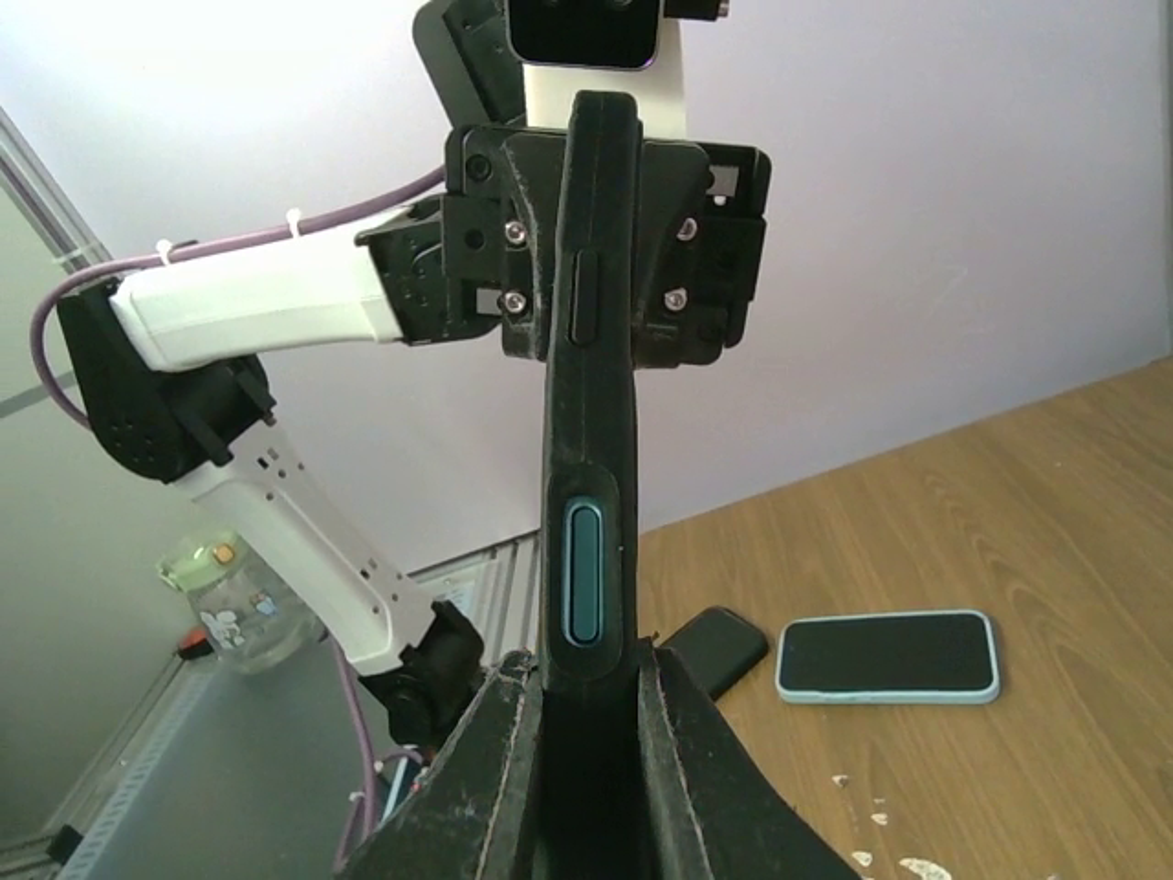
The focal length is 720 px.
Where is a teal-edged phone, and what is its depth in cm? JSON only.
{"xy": [906, 655], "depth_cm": 51.7}
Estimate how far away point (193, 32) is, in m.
0.626
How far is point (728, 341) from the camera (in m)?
0.239
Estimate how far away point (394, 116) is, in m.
0.659
